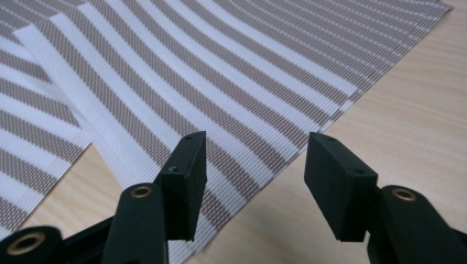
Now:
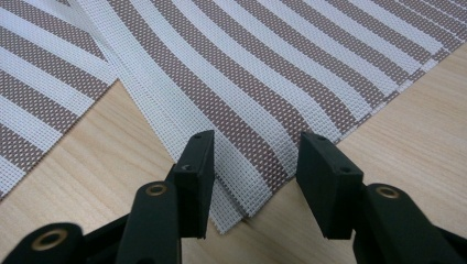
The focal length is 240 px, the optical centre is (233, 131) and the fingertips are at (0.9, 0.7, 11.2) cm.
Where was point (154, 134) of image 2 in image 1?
[120, 188]
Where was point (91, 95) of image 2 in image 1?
[69, 159]
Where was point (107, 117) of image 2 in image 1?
[82, 176]
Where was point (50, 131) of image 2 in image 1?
[33, 194]
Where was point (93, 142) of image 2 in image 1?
[70, 200]
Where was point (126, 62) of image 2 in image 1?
[97, 127]
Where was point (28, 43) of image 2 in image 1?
[16, 119]
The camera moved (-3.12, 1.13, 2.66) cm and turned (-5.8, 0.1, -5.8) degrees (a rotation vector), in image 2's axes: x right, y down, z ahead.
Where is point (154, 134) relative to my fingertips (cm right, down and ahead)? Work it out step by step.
Match in image 1: (120, 188)
Lens distortion: small
With the camera's turn undone = (120, 188) rotated by (5.8, -0.1, 5.8) degrees = (117, 151)
Parallax in x = 117 - 154 = -37 px
Pixels from centre = 117 - 233 = -116 px
Depth = (focal length * move right - pixels from centre * move ahead) / parallax = (240 * (-3.12) - (-116) * 2.66) / (-37) = (-748.8 - (-308.56)) / (-37) = -440.24 / (-37) = 11.9 cm
Right of the camera = (x - centre x) * depth / focal length = (154 - 233) * 11.9 / 240 = -3.9 cm
Down from the camera = (y - centre y) * depth / focal length = (134 - 131) * 11.9 / 240 = 0.1 cm
From the fingertips = (right, down, depth) - fingertips = (-3.9, 0.1, 11.9) - (0.9, 0.7, 11.2) = (-4.8, -0.6, 0.7) cm
Would closing now pinch that exact spot? maybe
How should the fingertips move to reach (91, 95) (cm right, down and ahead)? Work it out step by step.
Match in image 1: (69, 159)
Lens distortion: small
With the camera's turn undone = (69, 159) rotated by (5.8, -0.1, 5.8) degrees = (68, 118)
Parallax in x = 68 - 91 = -23 px
Pixels from centre = 68 - 233 = -165 px
Depth = (focal length * move right - pixels from centre * move ahead) / parallax = (240 * (-3.12) - (-165) * 2.66) / (-23) = (-748.8 - (-438.9)) / (-23) = -309.9 / (-23) = 13.5 cm
Right of the camera = (x - centre x) * depth / focal length = (91 - 233) * 13.5 / 240 = -8.0 cm
Down from the camera = (y - centre y) * depth / focal length = (95 - 131) * 13.5 / 240 = -2.0 cm
From the fingertips = (right, down, depth) - fingertips = (-8.0, -2.0, 13.5) - (0.9, 0.7, 11.2) = (-8.9, -2.7, 2.3) cm
Would closing now pinch that exact spot? no
